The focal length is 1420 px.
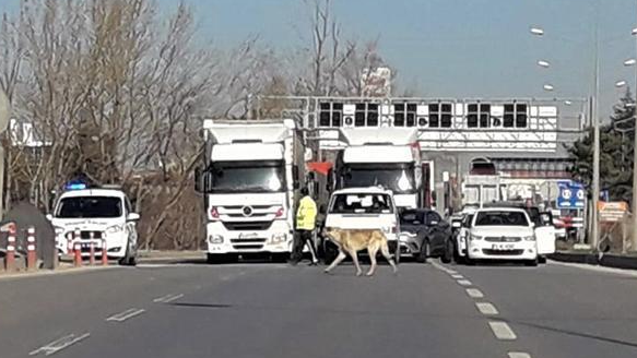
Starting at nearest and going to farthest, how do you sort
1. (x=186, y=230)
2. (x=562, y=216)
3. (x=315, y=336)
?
(x=315, y=336), (x=186, y=230), (x=562, y=216)

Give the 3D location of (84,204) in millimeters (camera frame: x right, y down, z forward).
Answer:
(-6199, 680, 37772)

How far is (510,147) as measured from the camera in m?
66.1

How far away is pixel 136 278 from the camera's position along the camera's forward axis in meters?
25.5

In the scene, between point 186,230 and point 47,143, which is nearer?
point 47,143

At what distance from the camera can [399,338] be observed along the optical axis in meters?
14.8

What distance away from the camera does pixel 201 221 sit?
64.5 meters

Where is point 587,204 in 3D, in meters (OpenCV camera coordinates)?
(13.93, 1.33, 73.42)

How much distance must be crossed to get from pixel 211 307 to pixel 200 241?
153 ft

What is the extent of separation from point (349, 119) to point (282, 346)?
170 ft

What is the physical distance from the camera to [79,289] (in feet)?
71.8

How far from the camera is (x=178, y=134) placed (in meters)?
58.5

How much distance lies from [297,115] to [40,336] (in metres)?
53.3

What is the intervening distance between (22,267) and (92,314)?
1333cm

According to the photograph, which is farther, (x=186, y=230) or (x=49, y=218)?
(x=186, y=230)

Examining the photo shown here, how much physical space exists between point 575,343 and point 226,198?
2315cm

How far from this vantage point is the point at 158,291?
2165cm

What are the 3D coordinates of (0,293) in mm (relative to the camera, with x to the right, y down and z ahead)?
(-4603, 1653, 20658)

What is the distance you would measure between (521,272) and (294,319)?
14332 mm

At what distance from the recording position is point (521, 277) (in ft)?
89.8

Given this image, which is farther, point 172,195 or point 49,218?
point 172,195

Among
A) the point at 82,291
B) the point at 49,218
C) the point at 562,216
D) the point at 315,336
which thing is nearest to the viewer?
the point at 315,336

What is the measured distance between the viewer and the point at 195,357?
1293 centimetres
